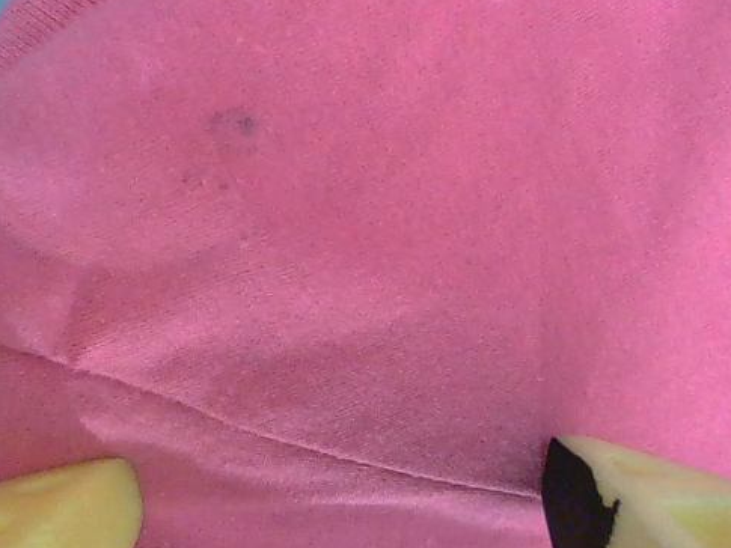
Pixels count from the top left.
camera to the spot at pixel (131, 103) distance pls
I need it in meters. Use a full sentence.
Along the camera's viewing axis, the spot at pixel (131, 103) is 0.081 meters out.

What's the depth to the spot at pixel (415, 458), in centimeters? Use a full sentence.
The spot at pixel (415, 458) has a depth from the camera of 10.2 centimeters.

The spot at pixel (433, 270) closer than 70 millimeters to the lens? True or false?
false

